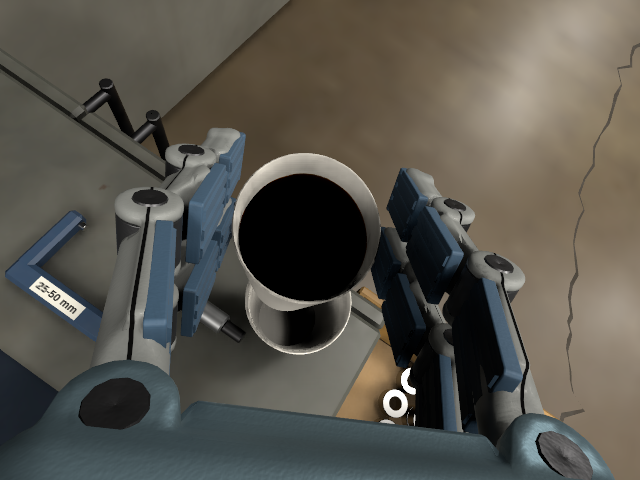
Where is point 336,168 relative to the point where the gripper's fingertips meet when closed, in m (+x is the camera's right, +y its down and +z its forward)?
(0.010, -0.027, 0.029)

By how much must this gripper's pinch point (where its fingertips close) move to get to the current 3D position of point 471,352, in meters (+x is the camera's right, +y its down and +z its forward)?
(0.036, 0.031, -0.063)

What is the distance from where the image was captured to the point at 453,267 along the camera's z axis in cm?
10.8

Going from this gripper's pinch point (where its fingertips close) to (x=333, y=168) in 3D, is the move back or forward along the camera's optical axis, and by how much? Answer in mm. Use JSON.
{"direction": "forward", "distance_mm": 30}

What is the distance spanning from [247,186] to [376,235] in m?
0.059

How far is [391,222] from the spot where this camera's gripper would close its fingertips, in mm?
1387

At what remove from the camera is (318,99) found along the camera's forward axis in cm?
164.4

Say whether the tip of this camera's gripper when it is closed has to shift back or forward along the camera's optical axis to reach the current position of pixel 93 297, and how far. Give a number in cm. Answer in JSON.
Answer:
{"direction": "forward", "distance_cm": 14.6}

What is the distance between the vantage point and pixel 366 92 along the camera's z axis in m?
1.704

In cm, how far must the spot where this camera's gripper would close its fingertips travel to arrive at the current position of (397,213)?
3.3

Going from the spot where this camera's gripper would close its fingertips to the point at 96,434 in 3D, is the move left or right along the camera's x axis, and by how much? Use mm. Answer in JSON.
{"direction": "left", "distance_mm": 22}

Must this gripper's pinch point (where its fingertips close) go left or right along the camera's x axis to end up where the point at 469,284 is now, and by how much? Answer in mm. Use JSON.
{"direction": "right", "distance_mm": 42}

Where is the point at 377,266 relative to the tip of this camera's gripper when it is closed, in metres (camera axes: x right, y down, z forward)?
(0.027, 0.017, 0.014)

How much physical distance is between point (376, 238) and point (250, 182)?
0.059 m

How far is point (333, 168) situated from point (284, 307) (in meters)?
0.070

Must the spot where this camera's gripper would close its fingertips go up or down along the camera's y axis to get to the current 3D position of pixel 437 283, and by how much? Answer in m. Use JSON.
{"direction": "down", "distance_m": 0.018}

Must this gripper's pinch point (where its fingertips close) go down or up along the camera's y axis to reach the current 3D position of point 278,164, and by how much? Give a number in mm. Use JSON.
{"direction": "up", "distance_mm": 28}

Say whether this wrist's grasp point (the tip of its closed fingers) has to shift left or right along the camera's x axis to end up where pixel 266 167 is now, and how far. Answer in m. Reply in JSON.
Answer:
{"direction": "left", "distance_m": 0.020}

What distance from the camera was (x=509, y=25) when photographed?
2031 mm

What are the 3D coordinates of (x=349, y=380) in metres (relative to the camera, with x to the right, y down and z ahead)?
(0.023, 0.111, 0.308)
